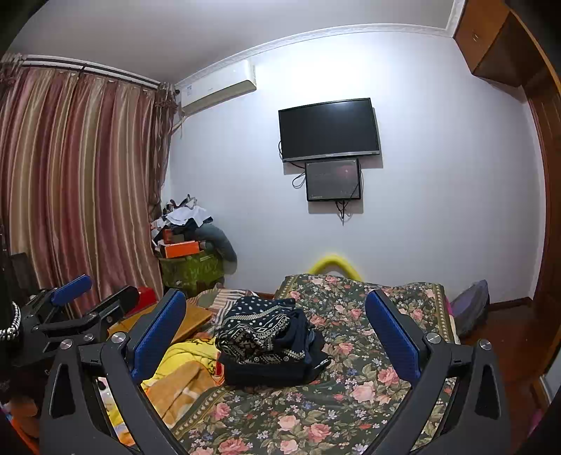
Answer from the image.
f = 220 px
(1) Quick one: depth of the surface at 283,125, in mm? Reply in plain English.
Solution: The camera sees the surface at 283,125 at a depth of 1525 millimetres.
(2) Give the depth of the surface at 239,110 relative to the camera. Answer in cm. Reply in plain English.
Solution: In this image, the depth of the surface at 239,110 is roughly 172.2 centimetres.
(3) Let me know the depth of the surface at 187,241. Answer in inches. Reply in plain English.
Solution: The surface at 187,241 appears at a camera distance of 62.1 inches.
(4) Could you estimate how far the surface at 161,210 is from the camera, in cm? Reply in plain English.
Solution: The range from the camera to the surface at 161,210 is 204.7 centimetres.
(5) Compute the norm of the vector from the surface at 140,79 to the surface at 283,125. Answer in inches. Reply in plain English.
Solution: From the surface at 140,79 to the surface at 283,125 it is 65.8 inches.
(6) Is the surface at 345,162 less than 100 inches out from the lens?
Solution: Yes
